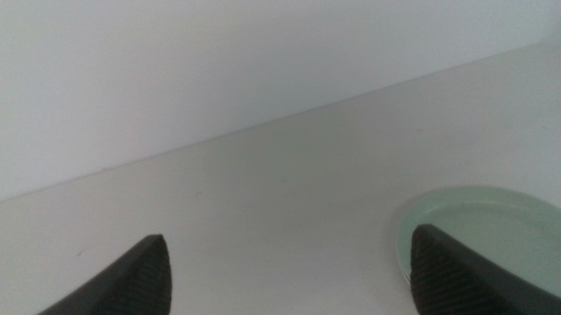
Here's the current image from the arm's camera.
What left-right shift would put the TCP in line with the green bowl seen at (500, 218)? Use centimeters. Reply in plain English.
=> With respect to the gripper tips, the lateral displacement of the green bowl seen at (500, 218) is 24.2 cm right.
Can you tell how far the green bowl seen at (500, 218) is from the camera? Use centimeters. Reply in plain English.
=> In this image, the depth of the green bowl seen at (500, 218) is roughly 44.6 cm.
